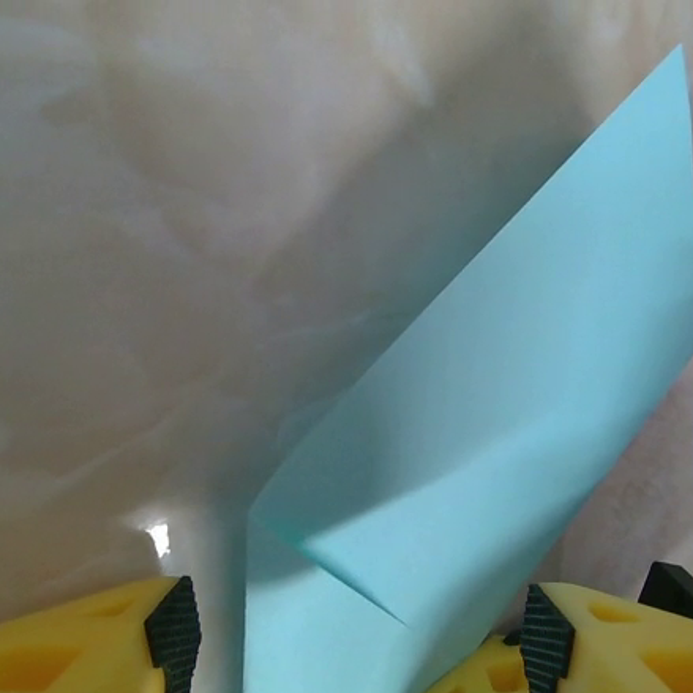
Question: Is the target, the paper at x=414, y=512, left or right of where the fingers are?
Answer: To grasp the paper at x=414, y=512, the jaws have to slide right.

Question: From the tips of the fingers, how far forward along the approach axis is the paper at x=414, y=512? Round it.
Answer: The approach-axis offset between the TCP and the paper at x=414, y=512 is 0.03 m.

